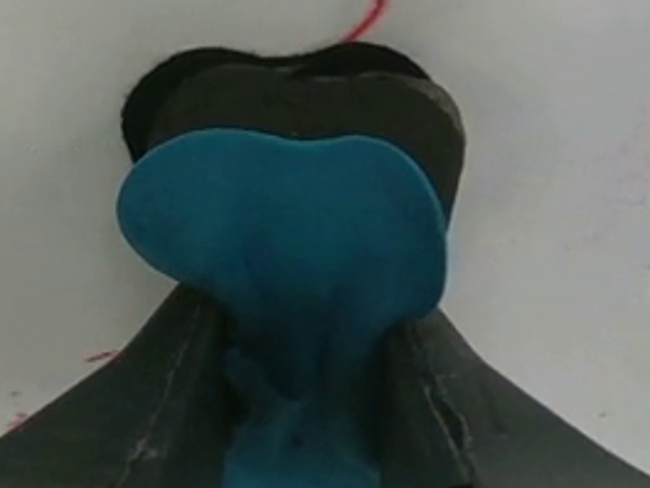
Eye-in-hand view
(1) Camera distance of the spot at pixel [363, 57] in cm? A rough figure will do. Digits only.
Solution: 13
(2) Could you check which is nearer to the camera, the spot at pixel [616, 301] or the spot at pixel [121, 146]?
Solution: spot at pixel [121, 146]
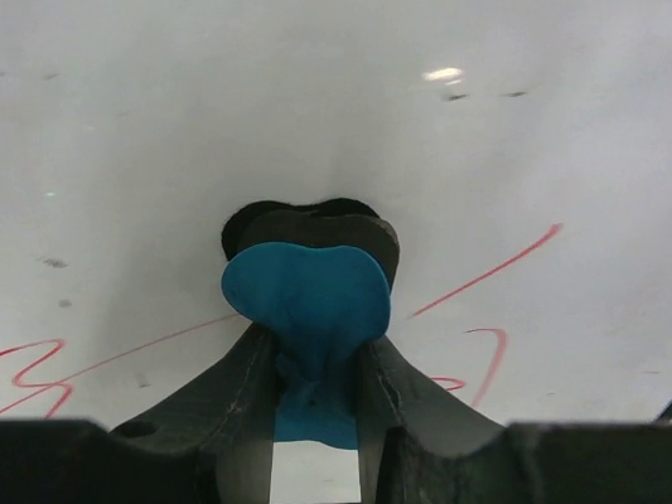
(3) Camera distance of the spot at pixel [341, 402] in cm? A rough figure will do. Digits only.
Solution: 13
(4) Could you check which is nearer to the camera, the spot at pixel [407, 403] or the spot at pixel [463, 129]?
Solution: spot at pixel [407, 403]
